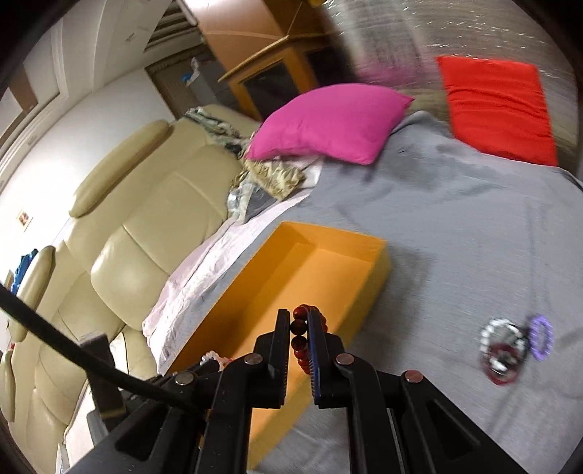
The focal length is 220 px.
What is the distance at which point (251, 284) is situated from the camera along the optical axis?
0.384m

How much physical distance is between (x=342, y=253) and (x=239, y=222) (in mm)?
366

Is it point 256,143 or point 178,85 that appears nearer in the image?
point 256,143

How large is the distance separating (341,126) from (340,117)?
34mm

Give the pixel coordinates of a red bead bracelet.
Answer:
(300, 330)

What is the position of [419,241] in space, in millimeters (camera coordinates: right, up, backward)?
(202, 26, -322)

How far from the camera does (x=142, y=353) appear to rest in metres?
0.489

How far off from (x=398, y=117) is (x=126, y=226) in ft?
2.703

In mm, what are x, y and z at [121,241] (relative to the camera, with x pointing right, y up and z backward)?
(-526, 48, -532)

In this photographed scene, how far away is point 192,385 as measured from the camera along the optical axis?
65 millimetres

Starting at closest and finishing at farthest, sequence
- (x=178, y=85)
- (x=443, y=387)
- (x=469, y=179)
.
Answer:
(x=443, y=387)
(x=469, y=179)
(x=178, y=85)

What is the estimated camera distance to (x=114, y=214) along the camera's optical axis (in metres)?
0.549

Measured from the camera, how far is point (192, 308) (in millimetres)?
456

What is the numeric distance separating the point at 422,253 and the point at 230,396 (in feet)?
1.090

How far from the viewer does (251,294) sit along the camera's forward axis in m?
0.388

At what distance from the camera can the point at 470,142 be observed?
0.436 meters

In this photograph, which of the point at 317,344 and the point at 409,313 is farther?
the point at 409,313

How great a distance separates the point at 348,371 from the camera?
7.2 cm
